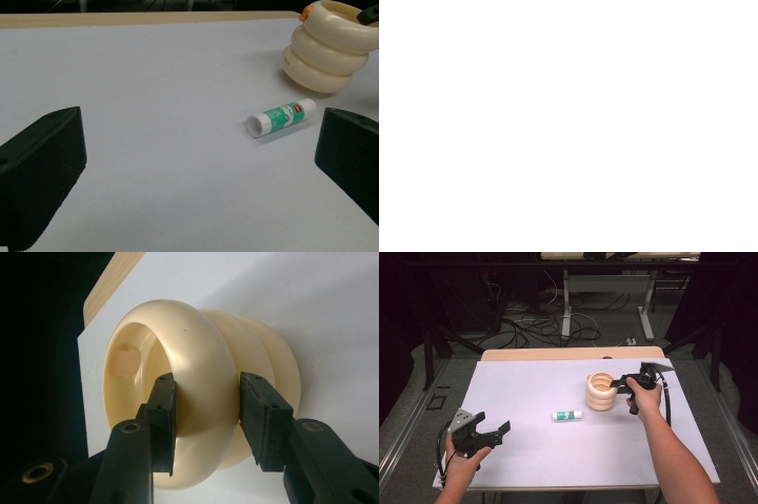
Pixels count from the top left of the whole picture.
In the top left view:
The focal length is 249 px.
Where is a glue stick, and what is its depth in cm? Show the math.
Location: (281, 117)
Edge pixels: (278, 107), (285, 127)
Apparent size = sqrt((285 - 278)^2 + (127 - 107)^2) = 21 px
Physical size: about 2.5 cm
Distance = focal length * physical size / apparent size = 249 * 2.5 / 21 = 29.6 cm
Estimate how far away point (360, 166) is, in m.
0.079
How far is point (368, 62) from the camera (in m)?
0.499
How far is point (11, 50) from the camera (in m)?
0.316
